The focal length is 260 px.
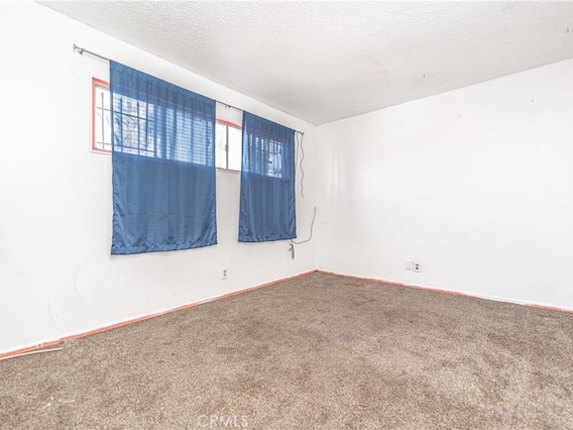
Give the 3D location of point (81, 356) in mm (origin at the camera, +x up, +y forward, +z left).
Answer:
(-871, 1613, 1262)

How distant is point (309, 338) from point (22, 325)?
188cm

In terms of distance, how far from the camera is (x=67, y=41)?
6.17 ft

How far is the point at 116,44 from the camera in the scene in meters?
2.13

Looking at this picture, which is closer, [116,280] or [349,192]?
[116,280]

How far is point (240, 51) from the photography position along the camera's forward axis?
7.50 feet

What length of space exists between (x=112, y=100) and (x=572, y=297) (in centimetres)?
425

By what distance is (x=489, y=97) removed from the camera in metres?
2.76

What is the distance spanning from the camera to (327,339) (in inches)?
72.7

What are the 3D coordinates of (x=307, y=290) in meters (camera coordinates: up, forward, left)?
(-0.89, 3.12, -0.25)

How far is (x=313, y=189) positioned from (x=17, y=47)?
3358 millimetres

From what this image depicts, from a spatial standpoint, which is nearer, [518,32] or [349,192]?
[518,32]

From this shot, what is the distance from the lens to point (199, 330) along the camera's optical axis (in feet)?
6.55

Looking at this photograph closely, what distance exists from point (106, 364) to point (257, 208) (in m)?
2.02

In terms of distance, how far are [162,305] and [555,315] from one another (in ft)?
11.3

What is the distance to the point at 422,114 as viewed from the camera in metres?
3.20

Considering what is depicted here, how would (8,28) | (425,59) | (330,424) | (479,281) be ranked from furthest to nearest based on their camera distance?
(479,281) > (425,59) > (8,28) > (330,424)

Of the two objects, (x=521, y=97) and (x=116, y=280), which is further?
(x=521, y=97)

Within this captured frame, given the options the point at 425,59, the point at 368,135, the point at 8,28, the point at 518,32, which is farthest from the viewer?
the point at 368,135

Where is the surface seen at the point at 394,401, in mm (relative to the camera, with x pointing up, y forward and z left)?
(-868, 1224, -506)

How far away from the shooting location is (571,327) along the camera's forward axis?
2.02 m

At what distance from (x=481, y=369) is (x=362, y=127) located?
3062 millimetres

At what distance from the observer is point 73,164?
190 cm
